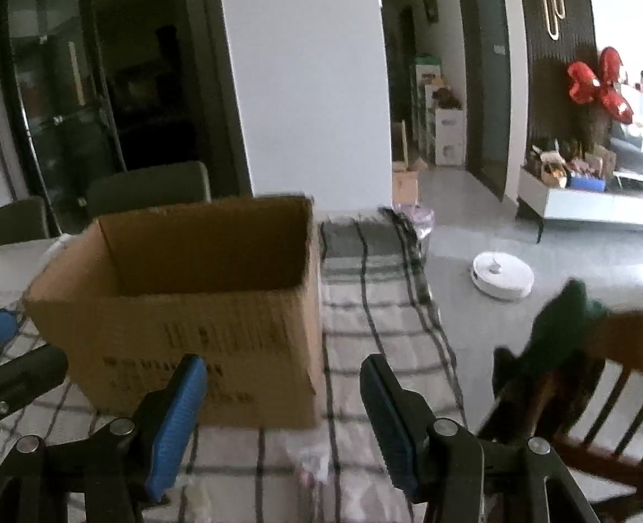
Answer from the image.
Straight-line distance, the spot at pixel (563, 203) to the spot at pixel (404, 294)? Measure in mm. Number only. 1931
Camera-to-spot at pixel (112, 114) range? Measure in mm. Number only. 1313
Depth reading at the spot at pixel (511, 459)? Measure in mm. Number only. 67
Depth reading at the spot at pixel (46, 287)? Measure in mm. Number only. 218
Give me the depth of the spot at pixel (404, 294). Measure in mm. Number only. 407
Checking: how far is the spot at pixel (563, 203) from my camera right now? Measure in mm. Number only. 1682
